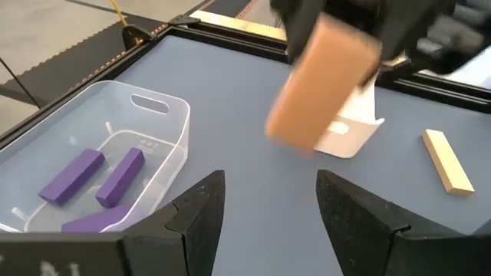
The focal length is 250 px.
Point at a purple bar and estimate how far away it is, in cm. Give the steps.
Position in the image: (70, 179)
Edge pixels: (65, 169), (82, 185)
Apparent size = √((82 − 65)² + (185 − 169)²) = 23 px
True size ≈ 2.7 cm
Distance = focal length × true size / apparent size = 250 × 2.7 / 23 = 29.3 cm
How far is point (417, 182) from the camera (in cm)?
35.5
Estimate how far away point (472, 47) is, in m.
0.155
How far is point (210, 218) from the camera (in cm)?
8.0
